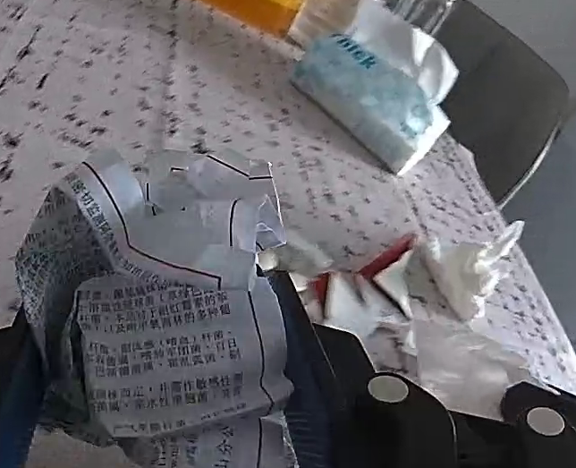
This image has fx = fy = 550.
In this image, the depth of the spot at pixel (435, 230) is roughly 45.4 centimeters.
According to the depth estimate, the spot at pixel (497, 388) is 21.6 centimeters from the camera.
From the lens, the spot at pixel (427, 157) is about 58.4 centimeters away.
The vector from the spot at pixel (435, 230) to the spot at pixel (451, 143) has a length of 27.6 centimeters.
